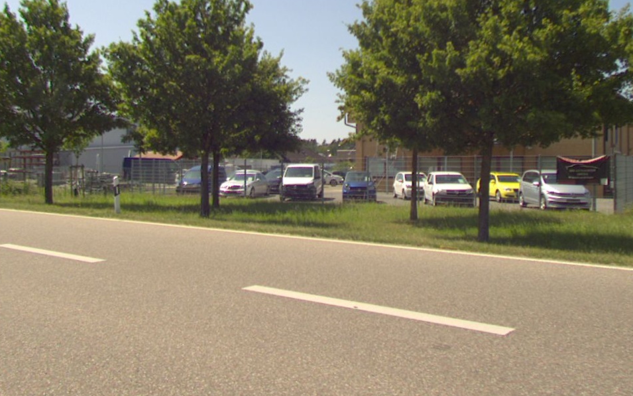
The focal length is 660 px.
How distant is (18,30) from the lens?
84.7ft

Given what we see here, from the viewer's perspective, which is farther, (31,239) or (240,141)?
(240,141)

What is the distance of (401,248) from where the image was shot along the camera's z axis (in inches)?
409

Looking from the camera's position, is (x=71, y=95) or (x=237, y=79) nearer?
(x=237, y=79)

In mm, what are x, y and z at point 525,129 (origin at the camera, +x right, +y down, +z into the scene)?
(4533, -1459, 14528)

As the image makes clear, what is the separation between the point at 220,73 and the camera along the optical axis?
19.8 meters

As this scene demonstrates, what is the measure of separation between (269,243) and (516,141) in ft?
26.1

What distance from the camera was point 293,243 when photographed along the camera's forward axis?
11317 mm

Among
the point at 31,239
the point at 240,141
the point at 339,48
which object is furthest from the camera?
the point at 240,141

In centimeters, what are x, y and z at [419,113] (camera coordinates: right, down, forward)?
(234, -190, 1517)

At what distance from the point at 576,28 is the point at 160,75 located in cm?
1202

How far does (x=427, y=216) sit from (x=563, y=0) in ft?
35.4

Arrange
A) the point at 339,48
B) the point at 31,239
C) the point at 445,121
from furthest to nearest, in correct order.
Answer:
1. the point at 339,48
2. the point at 445,121
3. the point at 31,239

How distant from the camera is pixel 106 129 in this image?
2896 centimetres

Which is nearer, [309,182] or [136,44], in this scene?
[136,44]

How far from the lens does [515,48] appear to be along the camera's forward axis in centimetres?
1247

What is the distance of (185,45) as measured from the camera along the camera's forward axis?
20.7m

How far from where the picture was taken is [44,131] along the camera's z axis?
28.1 metres

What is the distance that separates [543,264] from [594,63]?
278 inches

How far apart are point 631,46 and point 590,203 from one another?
45.0 feet

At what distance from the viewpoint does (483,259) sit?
30.5 ft

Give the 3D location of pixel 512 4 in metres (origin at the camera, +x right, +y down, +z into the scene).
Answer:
(3.90, -3.74, 13.12)

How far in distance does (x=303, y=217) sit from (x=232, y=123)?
415cm
